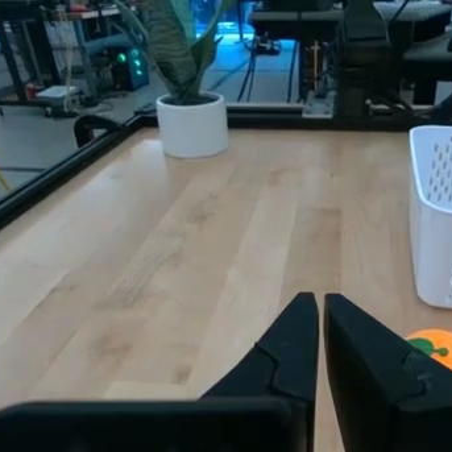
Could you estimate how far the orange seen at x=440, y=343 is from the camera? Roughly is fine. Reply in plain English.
The orange seen at x=440, y=343 sits about 0.23 m away.

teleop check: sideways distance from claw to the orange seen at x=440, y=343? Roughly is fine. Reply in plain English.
About 0.08 m right.

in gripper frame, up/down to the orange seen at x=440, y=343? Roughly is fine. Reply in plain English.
Target offset 0.08 m down.

